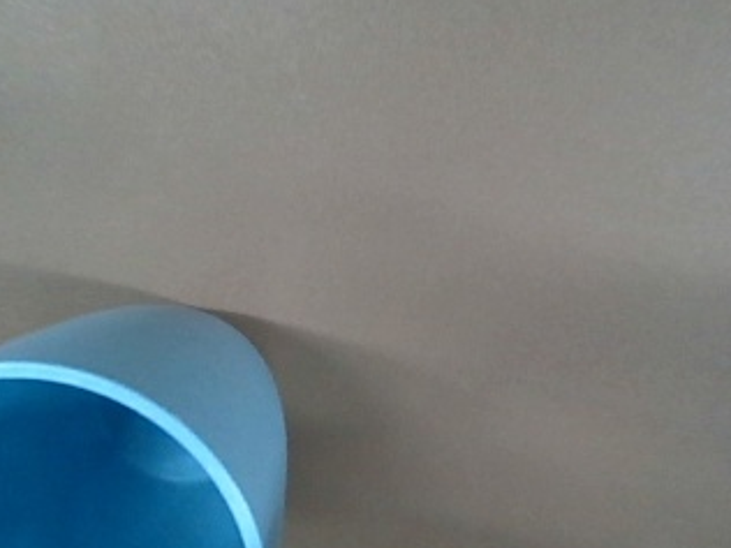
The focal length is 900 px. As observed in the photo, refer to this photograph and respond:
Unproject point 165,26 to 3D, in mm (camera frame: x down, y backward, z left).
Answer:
(-63, -232, 51)

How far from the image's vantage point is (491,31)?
0.229m

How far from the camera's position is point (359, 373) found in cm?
24.5

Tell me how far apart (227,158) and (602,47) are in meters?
0.100

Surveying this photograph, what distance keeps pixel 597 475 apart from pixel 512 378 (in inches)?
1.49

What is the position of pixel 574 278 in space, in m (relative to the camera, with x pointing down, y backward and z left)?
(0.001, -0.239, -0.056)

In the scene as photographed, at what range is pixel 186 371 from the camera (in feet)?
0.562

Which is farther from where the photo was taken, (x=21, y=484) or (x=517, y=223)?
(x=517, y=223)

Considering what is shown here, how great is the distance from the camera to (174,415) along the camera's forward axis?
143mm

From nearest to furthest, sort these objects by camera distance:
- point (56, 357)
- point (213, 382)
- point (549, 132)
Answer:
point (56, 357), point (213, 382), point (549, 132)

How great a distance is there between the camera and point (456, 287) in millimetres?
240

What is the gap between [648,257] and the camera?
23.7 centimetres

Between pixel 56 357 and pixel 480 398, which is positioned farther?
pixel 480 398

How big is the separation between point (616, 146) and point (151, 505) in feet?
0.514

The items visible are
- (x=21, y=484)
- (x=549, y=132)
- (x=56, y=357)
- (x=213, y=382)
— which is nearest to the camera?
(x=56, y=357)

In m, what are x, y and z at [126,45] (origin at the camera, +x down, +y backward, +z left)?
(-0.058, -0.233, 0.061)

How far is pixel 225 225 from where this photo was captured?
0.787ft

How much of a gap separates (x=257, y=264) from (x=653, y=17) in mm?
120

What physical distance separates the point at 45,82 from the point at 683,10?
164 millimetres

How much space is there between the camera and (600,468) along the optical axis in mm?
247

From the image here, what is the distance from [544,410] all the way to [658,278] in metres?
0.047

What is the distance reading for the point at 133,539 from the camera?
228mm

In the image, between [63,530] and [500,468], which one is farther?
[500,468]
